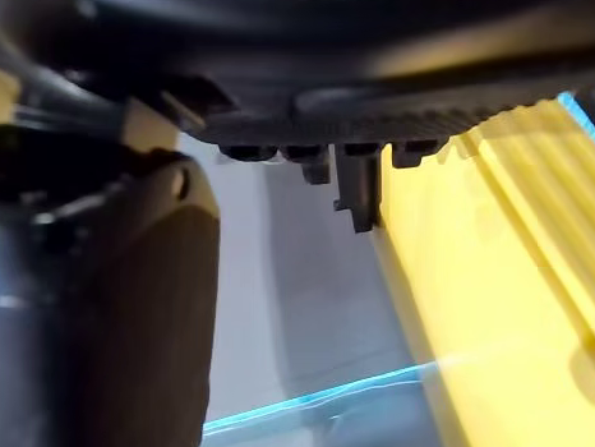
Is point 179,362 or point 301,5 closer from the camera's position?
point 301,5

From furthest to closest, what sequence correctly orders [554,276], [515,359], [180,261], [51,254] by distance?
[515,359] → [554,276] → [180,261] → [51,254]

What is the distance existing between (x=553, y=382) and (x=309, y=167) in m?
0.141

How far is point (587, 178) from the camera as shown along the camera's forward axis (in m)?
0.133

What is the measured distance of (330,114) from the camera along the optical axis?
0.207 feet

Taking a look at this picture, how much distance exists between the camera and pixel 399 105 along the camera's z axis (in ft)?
0.198

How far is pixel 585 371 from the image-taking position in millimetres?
132

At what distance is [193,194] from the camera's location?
0.071 metres

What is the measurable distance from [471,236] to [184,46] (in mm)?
193

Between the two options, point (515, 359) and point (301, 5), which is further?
point (515, 359)

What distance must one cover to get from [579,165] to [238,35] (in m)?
0.138

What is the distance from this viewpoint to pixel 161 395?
0.065 meters

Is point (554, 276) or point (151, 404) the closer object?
point (151, 404)

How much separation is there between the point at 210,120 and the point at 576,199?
129 mm

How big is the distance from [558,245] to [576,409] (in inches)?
2.83

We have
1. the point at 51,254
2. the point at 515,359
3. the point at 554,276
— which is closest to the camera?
the point at 51,254

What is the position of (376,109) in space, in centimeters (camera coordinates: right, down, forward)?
(1.3, -1.8, 6.1)

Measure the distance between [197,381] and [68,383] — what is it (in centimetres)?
3.5

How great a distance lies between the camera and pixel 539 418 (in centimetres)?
18.8

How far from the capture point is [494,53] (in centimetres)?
5.2

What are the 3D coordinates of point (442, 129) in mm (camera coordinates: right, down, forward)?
(27, -17, 72)

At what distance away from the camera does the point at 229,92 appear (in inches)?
2.32

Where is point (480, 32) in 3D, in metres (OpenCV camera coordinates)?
(0.024, -0.025, 0.050)
